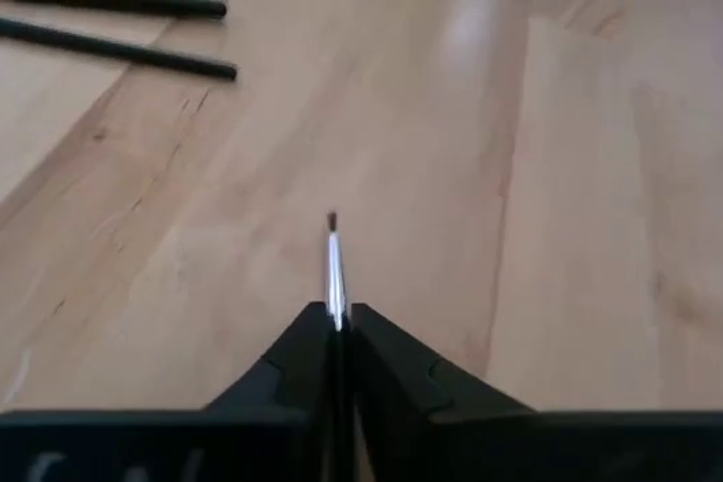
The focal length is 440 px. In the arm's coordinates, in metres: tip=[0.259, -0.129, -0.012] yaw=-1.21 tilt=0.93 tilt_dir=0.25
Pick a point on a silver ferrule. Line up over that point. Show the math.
Silver ferrule: at (335, 302)
Going straight down, the gripper lands at: (341, 326)
Gap right in the picture ~ -0.001 m
Gap up in the picture ~ 0.006 m
Picture right, in the arm's axes = (cos(yaw), sin(yaw)) = (cos(-1.21), sin(-1.21)) = (0.353, -0.936)
Picture up, in the arm's axes = (-sin(yaw), cos(yaw)) = (0.936, 0.353)
Move = gap right * picture right + gap up * picture up = -0.001 * (0.353, -0.936) + 0.006 * (0.936, 0.353) = (0.005, 0.003) m
Goal = tip + move = (0.259, -0.129) + (0.005, 0.003) = (0.264, -0.126) m
Length of the move = sqrt(0.005**2 + 0.003**2) = 0.006 m
Lined up to begin with (within 0.02 m)? 0.006 < 0.02, so yes
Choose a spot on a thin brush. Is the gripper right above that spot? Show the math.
Thin brush: at (335, 266)
Going straight down, the gripper lands at: (341, 326)
Gap right in the picture ~ -0.001 m
Gap up in the picture ~ 0.017 m
Picture right, in the arm's axes = (cos(yaw), sin(yaw)) = (cos(-1.21), sin(-1.21)) = (0.353, -0.936)
Picture up, in the arm's axes = (-sin(yaw), cos(yaw)) = (0.936, 0.353)
Move = gap right * picture right + gap up * picture up = -0.001 * (0.353, -0.936) + 0.017 * (0.936, 0.353) = (0.016, 0.007) m
Goal = tip + move = (0.259, -0.129) + (0.016, 0.007) = (0.275, -0.122) m
Length of the move = sqrt(0.016**2 + 0.007**2) = 0.017 m
Lined up (within 0.02 m)? 0.017 < 0.02, so yes
